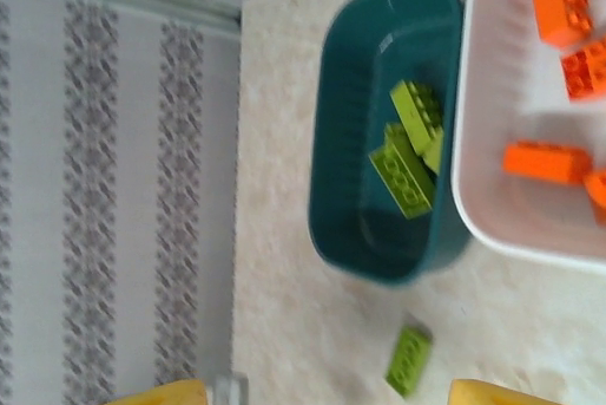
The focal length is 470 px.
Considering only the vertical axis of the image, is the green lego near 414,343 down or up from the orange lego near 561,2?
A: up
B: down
B
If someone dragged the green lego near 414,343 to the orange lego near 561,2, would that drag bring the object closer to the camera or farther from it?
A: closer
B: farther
A
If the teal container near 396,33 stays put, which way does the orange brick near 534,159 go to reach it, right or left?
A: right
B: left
B
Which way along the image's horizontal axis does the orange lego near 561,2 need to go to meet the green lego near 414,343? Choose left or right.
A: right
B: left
B
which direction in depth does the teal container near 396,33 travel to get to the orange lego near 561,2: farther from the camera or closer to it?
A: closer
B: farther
A
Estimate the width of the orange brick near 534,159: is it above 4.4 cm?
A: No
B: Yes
A
